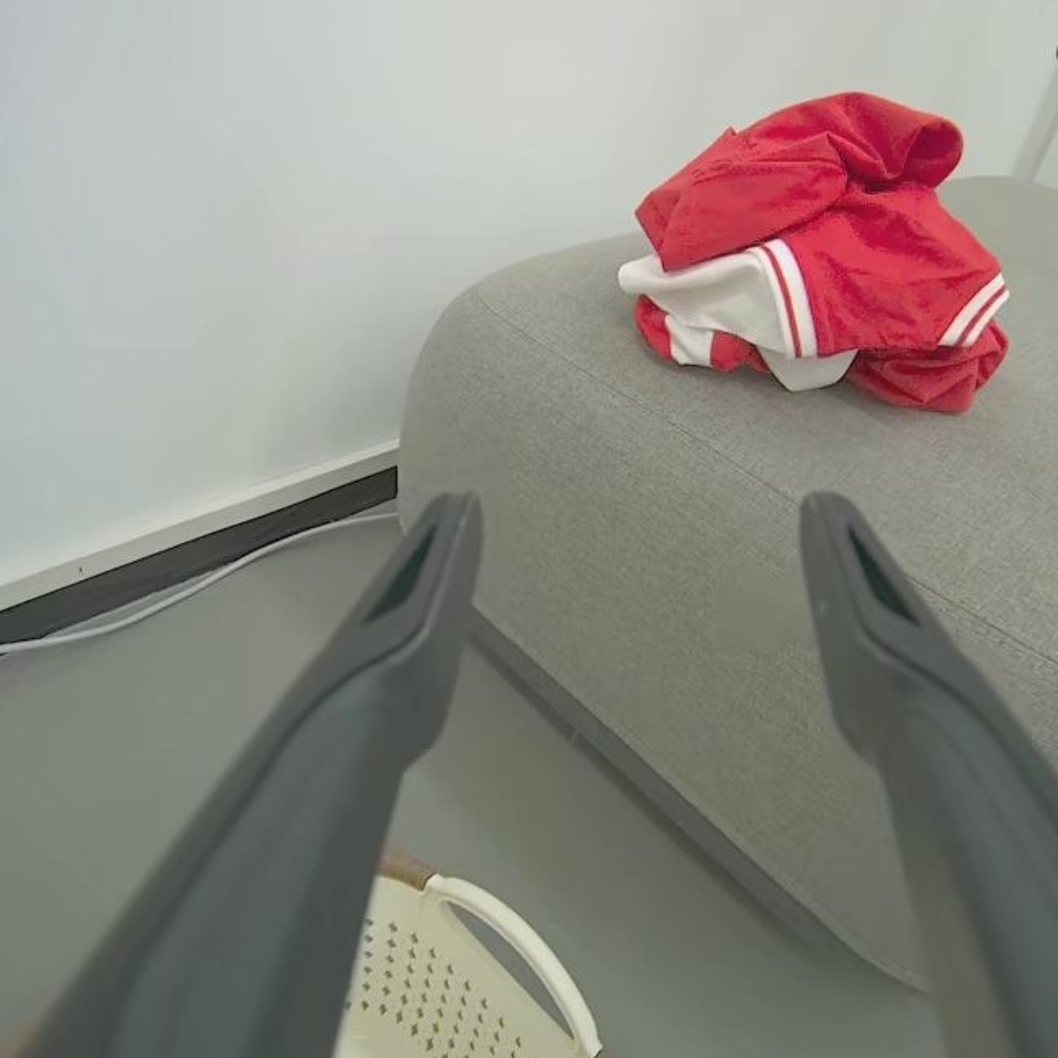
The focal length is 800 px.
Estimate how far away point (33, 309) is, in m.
0.477
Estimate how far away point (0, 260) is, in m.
0.451
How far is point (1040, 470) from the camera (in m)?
0.417
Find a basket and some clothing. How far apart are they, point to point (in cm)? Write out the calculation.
Basket: at (450, 1029), depth ≈ 39.6 cm
Clothing: at (820, 282), depth ≈ 39.9 cm
Offset across the image ≈ 42.0 cm
Depth offset = 39.9 − 39.6 = 0.3 cm
Straight-line distance = √(offset across the image² + depth offset²) = √(42.0² + 0.3²) = 42.0 cm
